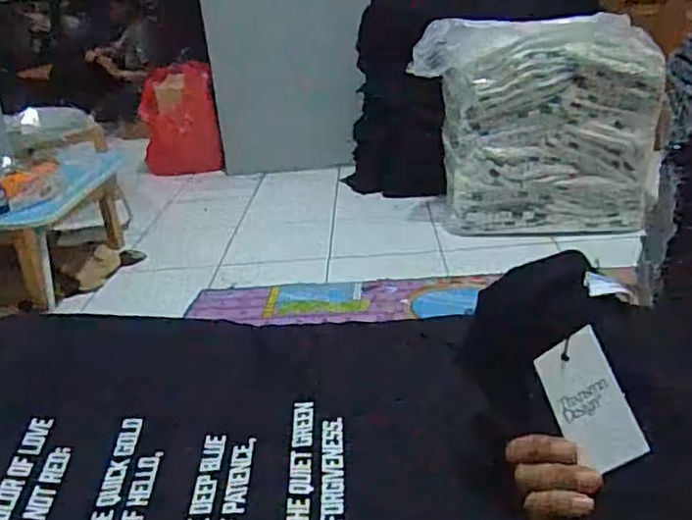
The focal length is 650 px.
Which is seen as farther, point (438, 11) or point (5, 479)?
point (438, 11)

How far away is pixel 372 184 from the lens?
7.922ft

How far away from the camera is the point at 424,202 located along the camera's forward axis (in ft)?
7.05

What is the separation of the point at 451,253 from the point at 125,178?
5.043 ft

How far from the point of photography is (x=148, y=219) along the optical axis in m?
2.16

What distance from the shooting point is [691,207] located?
1099 mm

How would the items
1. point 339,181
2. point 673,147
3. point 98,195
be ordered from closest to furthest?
point 673,147, point 98,195, point 339,181

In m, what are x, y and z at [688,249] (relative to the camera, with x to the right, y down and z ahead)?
(0.593, -0.018, 1.122)

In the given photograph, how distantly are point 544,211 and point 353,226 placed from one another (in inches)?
22.87

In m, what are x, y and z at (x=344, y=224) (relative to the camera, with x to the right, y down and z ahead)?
(-0.005, -0.112, 2.034)

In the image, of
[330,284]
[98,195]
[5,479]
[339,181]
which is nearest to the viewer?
[5,479]

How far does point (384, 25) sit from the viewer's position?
2156 mm

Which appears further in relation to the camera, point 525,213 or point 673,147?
point 525,213

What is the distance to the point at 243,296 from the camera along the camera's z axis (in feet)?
5.33

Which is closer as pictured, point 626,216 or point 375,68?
point 626,216

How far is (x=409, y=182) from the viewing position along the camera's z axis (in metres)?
2.34

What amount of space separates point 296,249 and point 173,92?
1.06 metres

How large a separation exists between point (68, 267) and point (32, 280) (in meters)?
0.16

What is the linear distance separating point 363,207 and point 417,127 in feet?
1.19

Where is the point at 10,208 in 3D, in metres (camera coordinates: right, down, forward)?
(-0.785, -0.120, 1.515)

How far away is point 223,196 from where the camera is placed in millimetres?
2391

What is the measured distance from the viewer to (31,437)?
0.52 m

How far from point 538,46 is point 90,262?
1.34 m
